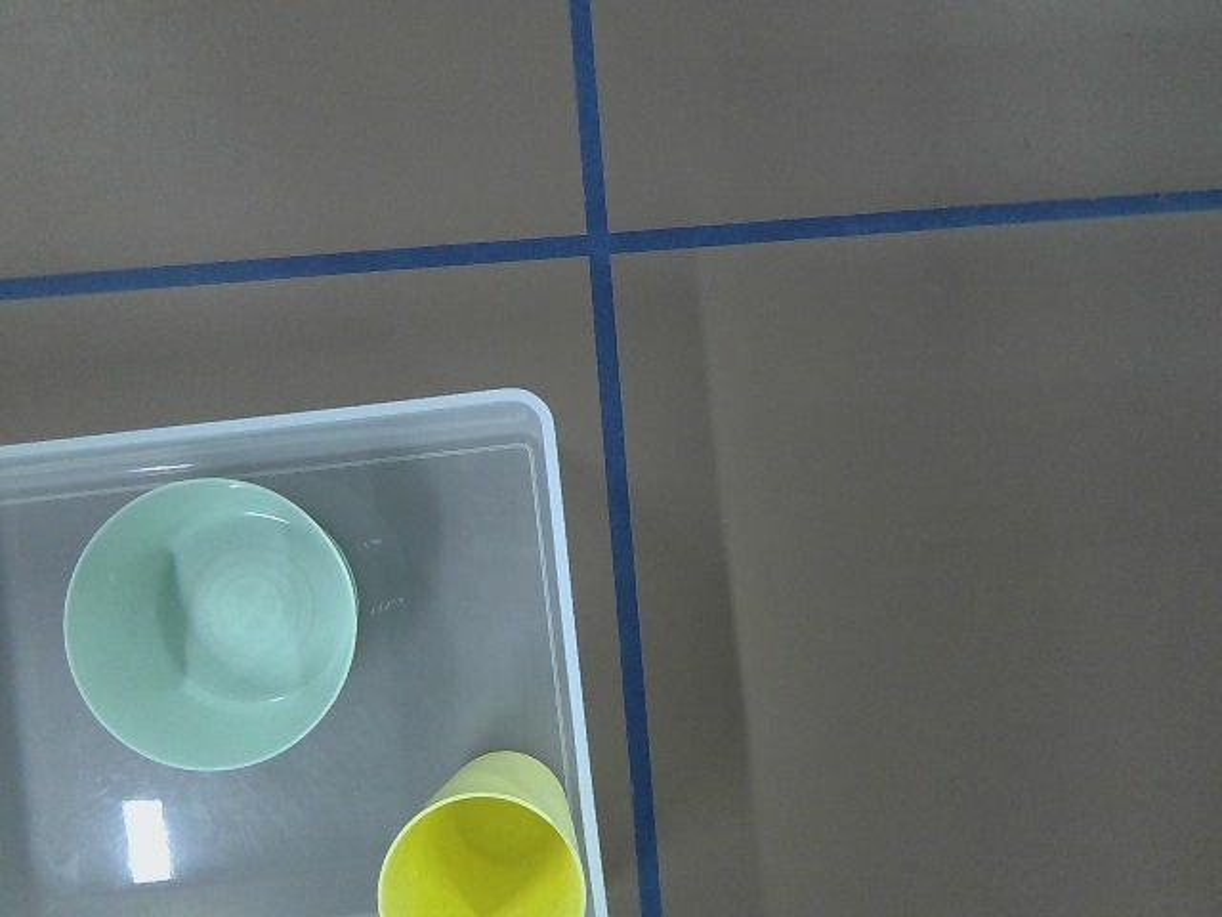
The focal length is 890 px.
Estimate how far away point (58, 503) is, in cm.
40.6
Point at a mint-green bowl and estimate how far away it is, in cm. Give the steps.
Pixel: (210, 610)
Endpoints: (210, 478), (210, 768)
Size in the image = 768 - 478 = 290 px
Actual size: about 12.3 cm
Depth = focal length * actual size / size in the image = 890 * 12.3 / 290 = 37.7 cm
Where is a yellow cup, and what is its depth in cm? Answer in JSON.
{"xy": [489, 849], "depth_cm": 40.4}
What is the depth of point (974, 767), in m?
0.41
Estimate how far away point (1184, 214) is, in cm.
41.6
